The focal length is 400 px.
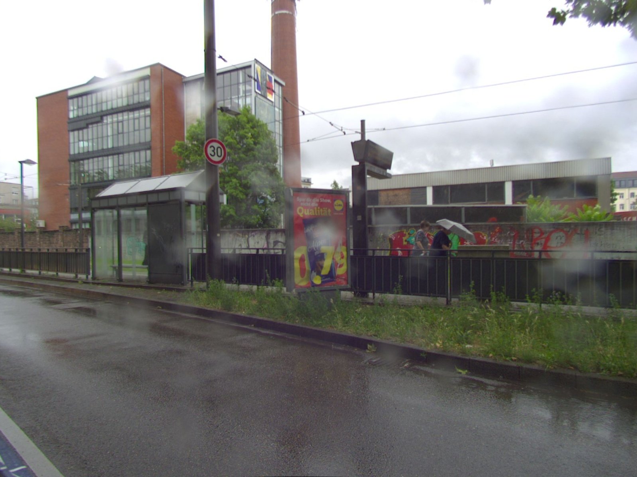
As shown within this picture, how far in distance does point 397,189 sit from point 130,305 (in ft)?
58.4

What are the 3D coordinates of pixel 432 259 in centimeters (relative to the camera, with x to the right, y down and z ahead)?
(210, 38, 744)

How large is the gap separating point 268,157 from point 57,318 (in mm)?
26565

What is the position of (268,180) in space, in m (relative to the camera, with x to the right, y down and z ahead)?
(-4.15, -4.67, 32.60)

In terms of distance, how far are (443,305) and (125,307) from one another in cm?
739

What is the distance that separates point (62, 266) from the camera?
527 inches

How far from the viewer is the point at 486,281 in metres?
7.01

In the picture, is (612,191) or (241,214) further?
(241,214)

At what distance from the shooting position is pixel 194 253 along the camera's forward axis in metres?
10.7

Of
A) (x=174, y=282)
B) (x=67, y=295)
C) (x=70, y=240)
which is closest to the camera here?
(x=174, y=282)

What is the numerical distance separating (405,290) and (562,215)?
12.7 meters

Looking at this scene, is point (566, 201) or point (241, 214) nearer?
point (566, 201)

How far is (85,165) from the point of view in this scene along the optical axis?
1772 inches

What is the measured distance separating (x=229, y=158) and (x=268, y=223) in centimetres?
2423

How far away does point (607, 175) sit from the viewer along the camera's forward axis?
65.6ft

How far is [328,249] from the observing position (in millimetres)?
7458

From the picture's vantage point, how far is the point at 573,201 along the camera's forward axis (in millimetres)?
20529

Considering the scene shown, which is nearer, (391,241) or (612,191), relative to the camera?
(391,241)

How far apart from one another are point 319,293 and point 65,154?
46.5 metres

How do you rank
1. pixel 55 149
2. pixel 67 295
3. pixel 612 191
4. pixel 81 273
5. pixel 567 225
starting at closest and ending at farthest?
pixel 67 295, pixel 81 273, pixel 567 225, pixel 612 191, pixel 55 149

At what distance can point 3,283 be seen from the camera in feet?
48.8

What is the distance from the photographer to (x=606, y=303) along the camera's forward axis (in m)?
6.24

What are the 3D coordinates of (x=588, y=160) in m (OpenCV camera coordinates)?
(13.29, -3.76, 20.26)
